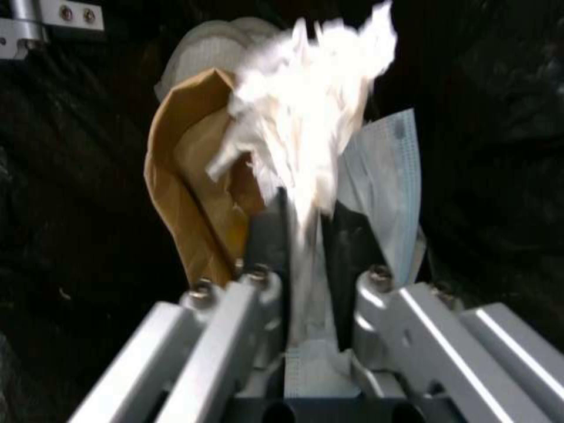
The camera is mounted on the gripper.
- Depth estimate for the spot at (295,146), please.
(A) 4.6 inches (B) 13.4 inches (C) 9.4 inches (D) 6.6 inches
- (A)
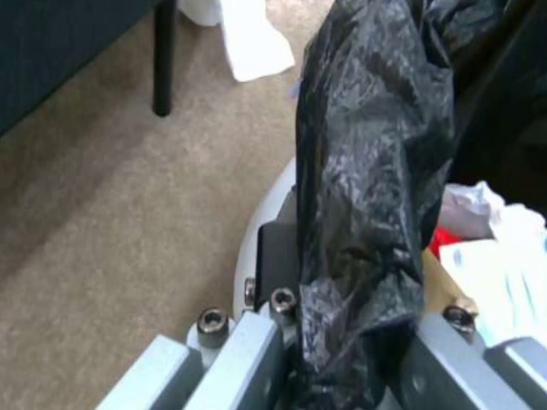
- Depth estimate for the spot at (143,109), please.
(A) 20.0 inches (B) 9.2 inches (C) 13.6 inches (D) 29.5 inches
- (A)
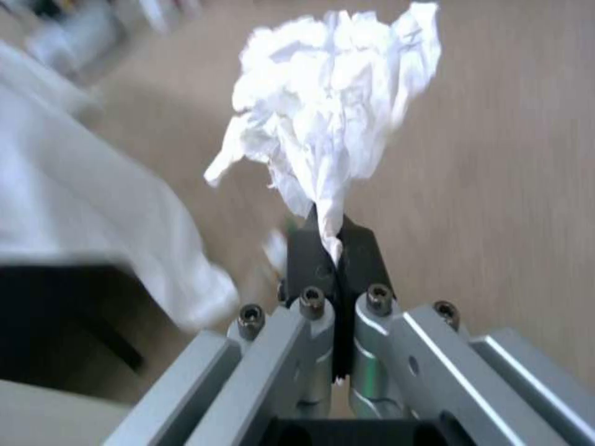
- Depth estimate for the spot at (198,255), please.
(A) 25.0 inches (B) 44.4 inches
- (A)
